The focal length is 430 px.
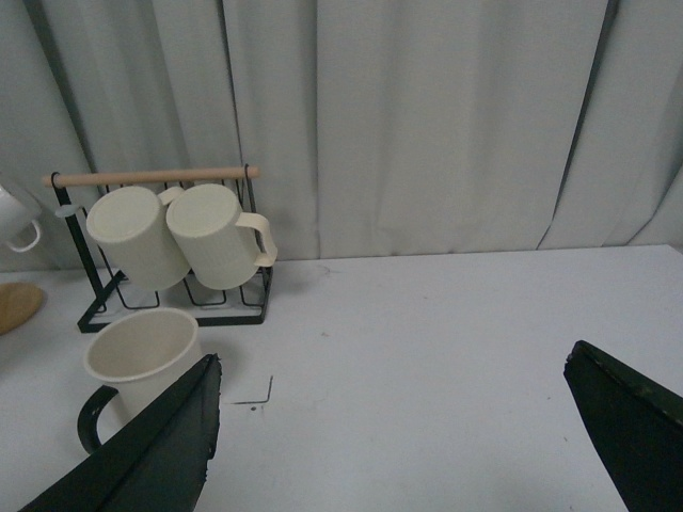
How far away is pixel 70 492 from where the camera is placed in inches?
2.41

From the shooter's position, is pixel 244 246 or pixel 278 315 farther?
pixel 278 315

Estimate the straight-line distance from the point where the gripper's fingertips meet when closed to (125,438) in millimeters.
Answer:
54

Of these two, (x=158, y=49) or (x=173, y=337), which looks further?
(x=158, y=49)

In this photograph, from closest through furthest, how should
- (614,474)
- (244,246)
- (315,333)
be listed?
1. (614,474)
2. (244,246)
3. (315,333)

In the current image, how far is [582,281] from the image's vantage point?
581 millimetres

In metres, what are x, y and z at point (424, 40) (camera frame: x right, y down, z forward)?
(0.091, -0.245, 0.466)

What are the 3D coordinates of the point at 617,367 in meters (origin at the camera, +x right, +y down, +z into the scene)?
(0.056, 0.022, 0.085)

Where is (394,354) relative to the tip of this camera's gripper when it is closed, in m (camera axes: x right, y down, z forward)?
(0.050, 0.081, 0.370)

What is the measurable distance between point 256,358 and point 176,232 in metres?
0.161

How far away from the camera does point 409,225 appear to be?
615 millimetres

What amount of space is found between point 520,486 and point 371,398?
147 millimetres

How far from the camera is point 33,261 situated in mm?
632

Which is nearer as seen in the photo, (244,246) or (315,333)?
(244,246)

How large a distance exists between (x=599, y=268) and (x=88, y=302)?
0.717 meters

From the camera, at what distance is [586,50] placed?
0.477 m

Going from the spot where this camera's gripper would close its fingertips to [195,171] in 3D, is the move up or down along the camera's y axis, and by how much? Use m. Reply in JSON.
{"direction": "up", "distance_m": 0.125}

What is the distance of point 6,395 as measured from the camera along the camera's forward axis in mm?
433

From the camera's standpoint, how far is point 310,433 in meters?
0.385

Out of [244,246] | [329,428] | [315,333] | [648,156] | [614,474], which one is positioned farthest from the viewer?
[648,156]

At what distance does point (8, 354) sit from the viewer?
19.14 inches

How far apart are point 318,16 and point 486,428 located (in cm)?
44.2

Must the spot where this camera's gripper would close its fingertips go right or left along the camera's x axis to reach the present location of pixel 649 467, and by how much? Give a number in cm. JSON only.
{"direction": "right", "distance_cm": 4.8}

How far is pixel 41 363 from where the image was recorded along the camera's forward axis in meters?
0.472

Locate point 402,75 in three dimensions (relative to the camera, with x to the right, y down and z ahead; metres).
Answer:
(0.070, -0.214, 0.487)

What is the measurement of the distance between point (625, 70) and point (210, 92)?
48.1 centimetres

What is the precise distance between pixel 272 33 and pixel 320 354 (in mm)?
354
